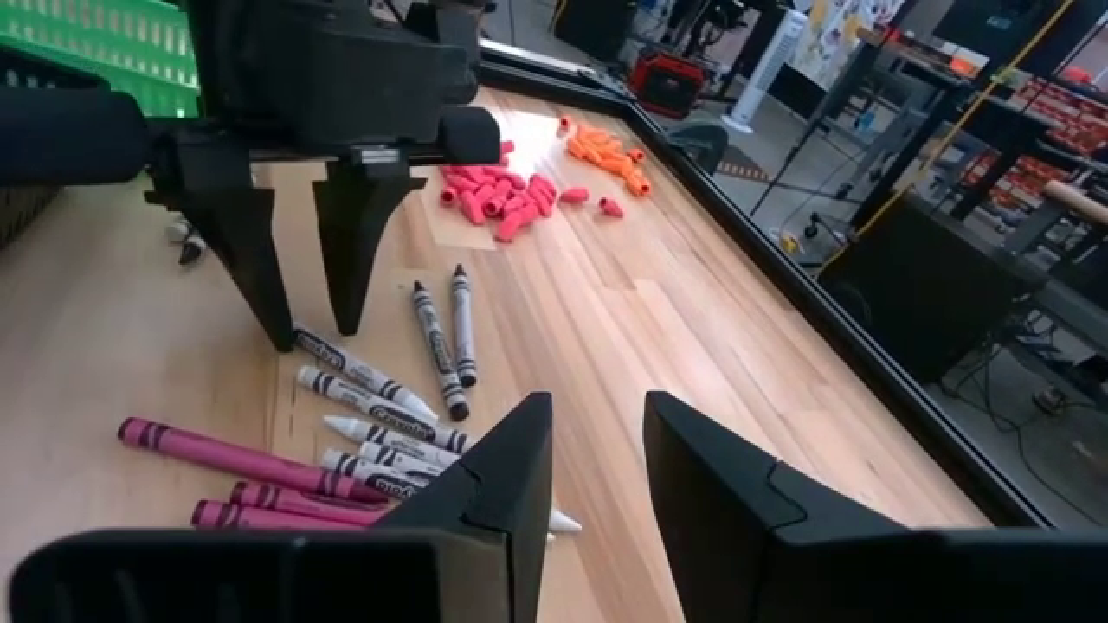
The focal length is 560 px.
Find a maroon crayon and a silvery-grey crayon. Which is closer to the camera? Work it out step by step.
Maroon crayon: pixel (151, 435), depth ~ 18.8 cm
Silvery-grey crayon: pixel (421, 296), depth ~ 29.2 cm
Comparison: 18.8 < 29.2
Closer: maroon crayon
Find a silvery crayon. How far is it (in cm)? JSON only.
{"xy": [324, 383], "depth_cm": 23.3}
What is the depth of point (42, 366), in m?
0.200
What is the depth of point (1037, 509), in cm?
32.4
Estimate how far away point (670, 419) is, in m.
0.090
